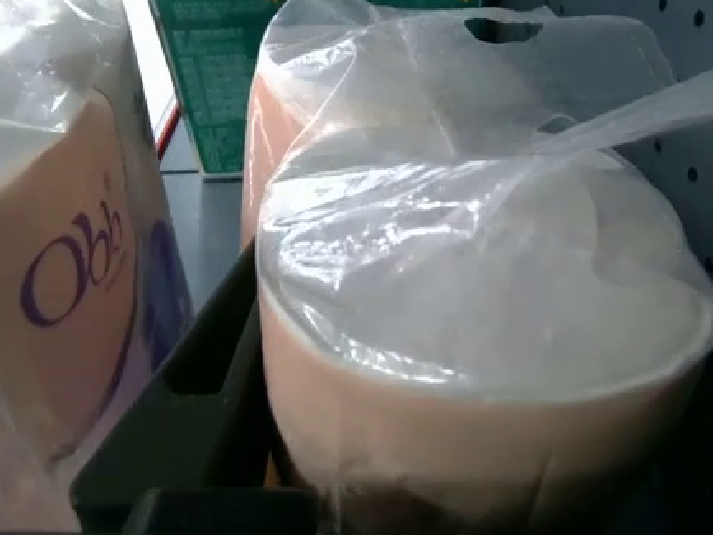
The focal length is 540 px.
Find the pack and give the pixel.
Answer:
(476, 326)

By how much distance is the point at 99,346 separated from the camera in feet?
0.500

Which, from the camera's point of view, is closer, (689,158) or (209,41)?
(689,158)

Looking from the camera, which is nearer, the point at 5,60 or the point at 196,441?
the point at 196,441

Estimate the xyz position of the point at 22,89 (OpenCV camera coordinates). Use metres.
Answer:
(-0.083, -0.045, 0.140)

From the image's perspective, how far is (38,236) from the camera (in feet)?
0.406

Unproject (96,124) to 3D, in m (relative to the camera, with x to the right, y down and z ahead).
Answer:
(-0.068, -0.038, 0.146)

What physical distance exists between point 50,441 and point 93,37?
0.120m

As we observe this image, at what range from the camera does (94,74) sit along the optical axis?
16.1 cm

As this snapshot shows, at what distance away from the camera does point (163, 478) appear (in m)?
0.074

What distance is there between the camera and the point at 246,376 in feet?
0.294

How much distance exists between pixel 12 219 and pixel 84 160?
2.7 centimetres

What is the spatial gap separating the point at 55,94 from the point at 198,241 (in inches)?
10.34

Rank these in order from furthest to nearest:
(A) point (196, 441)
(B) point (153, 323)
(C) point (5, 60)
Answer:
(B) point (153, 323) > (C) point (5, 60) > (A) point (196, 441)

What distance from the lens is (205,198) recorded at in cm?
44.7

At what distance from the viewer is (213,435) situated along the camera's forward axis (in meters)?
0.080

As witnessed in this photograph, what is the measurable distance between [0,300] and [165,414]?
0.061 metres

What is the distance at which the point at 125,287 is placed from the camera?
16.5 cm
